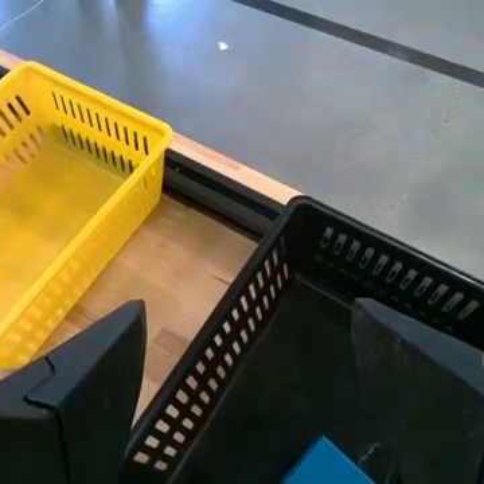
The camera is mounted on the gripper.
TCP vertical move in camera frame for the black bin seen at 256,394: down
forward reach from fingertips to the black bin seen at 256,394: 0.079 metres
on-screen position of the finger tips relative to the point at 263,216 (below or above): below
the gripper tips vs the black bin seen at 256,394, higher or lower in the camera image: higher
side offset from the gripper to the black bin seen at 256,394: right: 0.011 metres
